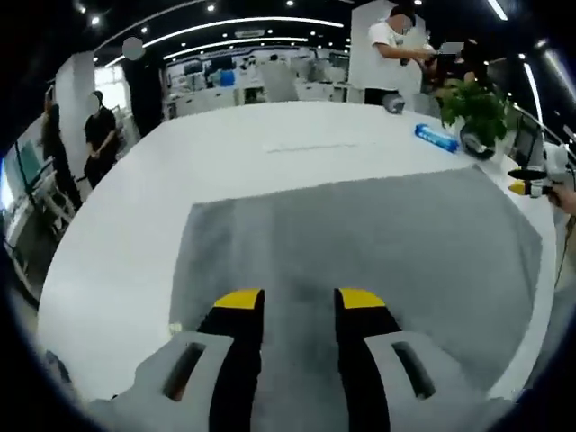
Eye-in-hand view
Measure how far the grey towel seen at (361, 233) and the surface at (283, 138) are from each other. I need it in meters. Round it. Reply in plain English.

A straight line from the grey towel seen at (361, 233) to the surface at (283, 138) would be 0.29 m long.

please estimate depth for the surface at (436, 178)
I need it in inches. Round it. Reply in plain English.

The camera sees the surface at (436, 178) at a depth of 12 in.

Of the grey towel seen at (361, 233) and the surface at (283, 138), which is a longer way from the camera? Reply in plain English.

Comparing the grey towel seen at (361, 233) with the surface at (283, 138), the object at greater depth is the surface at (283, 138).

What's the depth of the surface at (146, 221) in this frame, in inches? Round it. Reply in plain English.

The depth of the surface at (146, 221) is 8 in.

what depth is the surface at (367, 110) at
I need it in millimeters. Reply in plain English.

The camera is separated from the surface at (367, 110) by 785 mm.

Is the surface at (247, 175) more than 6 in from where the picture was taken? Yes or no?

yes

